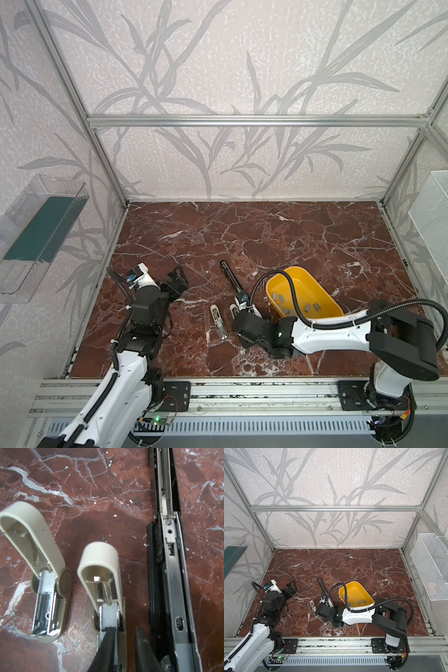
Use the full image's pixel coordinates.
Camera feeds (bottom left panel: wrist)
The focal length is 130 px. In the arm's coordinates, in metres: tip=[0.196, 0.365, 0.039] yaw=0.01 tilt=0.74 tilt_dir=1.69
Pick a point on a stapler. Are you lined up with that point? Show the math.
Stapler: at (172, 583)
Where the gripper would land if it went straight down: (122, 630)
Error right in the picture ≈ 0.041 m
Error up in the picture ≈ 0.034 m
Picture right, in the arm's axes = (cos(yaw), sin(yaw)) = (cos(0.01), sin(0.01)) = (1.000, 0.010)
Picture up, in the arm's axes = (-sin(yaw), cos(yaw)) = (-0.010, 1.000)
Move = error right × picture right + error up × picture up = 0.041 × (1.000, 0.010) + 0.034 × (-0.010, 1.000) = (0.041, 0.034) m
Target = tip + move = (0.196, 0.365) + (0.041, 0.034) = (0.237, 0.399) m
Distance to move = √(0.041² + 0.034²) = 0.053 m
Lined up (within 0.02 m)? 0.053 ≥ 0.02, so no
